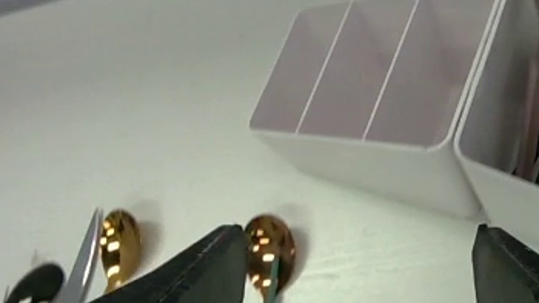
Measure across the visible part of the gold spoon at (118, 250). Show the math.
Physical size ~ 2.9 cm
Opposite edges: (100, 252), (141, 248)
Apparent size = sqrt((141 - 100)**2 + (252 - 248)**2) = 41 px
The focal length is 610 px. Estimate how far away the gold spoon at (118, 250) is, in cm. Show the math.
Distance from the camera = focal length * physical size / apparent size = 610 * 2.9 / 41 = 43.1 cm
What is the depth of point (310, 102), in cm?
34.8
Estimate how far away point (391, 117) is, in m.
0.326
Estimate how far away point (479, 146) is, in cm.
29.6
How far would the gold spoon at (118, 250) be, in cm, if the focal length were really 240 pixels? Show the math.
Distance from the camera = focal length * physical size / apparent size = 240 * 2.9 / 41 = 17.0 cm
